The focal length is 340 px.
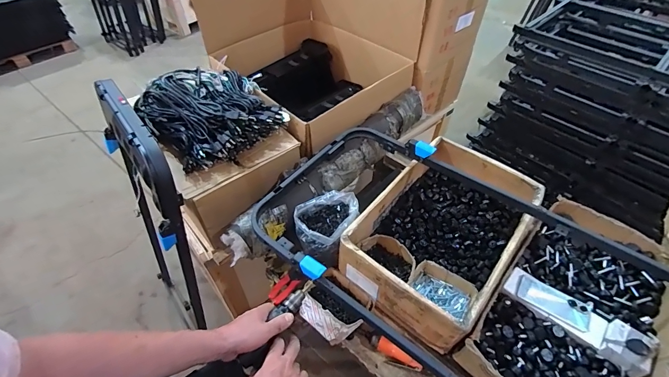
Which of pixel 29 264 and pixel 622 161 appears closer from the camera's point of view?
pixel 622 161

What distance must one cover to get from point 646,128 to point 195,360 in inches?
67.31

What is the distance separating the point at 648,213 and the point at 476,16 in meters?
1.233

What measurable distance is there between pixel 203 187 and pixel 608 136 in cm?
161.0

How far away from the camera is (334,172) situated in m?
1.000

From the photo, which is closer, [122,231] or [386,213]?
[386,213]

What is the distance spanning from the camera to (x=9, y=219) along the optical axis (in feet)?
6.382

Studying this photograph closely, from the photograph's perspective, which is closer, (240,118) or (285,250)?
(285,250)

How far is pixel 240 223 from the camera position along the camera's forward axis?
2.806ft

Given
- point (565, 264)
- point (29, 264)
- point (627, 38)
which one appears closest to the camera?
point (565, 264)

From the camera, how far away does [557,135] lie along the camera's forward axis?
1597mm

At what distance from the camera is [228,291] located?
1.188m

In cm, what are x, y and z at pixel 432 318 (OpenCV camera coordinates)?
(22.1, 29.3, 75.7)

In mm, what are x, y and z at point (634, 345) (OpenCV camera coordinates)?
(657, 344, 734)

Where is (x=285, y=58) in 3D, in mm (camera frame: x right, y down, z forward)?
(-209, -560, 1448)

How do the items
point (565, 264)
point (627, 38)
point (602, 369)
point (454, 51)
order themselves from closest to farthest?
point (602, 369), point (565, 264), point (454, 51), point (627, 38)

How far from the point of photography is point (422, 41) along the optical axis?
1.176 meters

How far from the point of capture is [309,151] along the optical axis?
102.7 centimetres

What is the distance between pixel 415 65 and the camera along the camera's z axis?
1241mm

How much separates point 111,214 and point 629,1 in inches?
123.98

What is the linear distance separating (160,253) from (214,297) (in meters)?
0.376

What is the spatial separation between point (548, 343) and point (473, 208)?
41.5 centimetres

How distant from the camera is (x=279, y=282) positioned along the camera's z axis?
950mm
